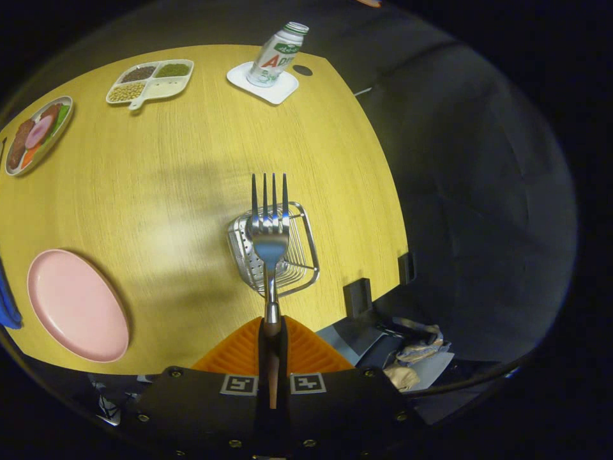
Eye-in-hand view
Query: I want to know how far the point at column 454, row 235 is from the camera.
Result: About 65.0 cm
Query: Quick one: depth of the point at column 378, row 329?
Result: About 101.7 cm
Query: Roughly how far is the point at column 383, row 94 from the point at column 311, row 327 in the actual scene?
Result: About 89.8 cm
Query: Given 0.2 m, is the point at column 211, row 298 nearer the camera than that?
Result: No
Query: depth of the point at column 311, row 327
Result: About 33.4 cm
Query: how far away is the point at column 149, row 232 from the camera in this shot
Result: About 22.0 cm
